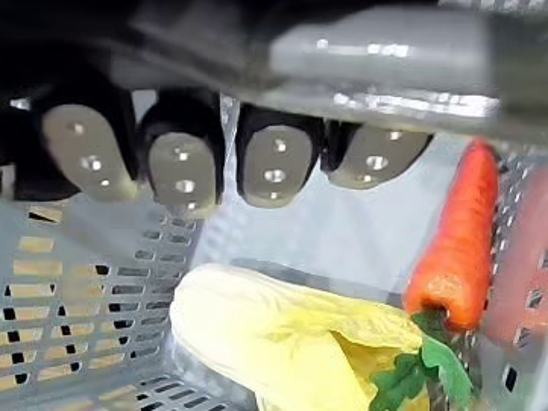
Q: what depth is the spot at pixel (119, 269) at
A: 0.287 m
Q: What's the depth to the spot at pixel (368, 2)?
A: 0.057 m
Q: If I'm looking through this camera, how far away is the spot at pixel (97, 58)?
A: 0.064 m
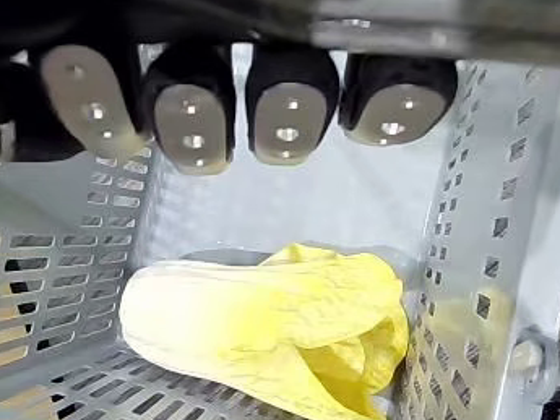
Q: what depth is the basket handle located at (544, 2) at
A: 0.053 m
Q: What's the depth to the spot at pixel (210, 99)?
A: 0.077 m
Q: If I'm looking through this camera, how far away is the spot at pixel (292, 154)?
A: 0.095 m
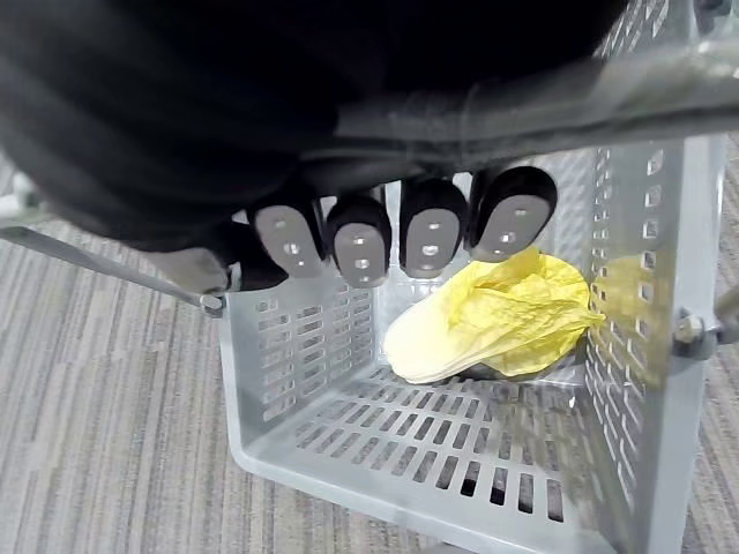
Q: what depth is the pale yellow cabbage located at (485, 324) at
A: 0.307 m
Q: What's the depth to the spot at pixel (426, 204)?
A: 0.077 m
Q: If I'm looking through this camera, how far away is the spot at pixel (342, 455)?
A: 0.240 m
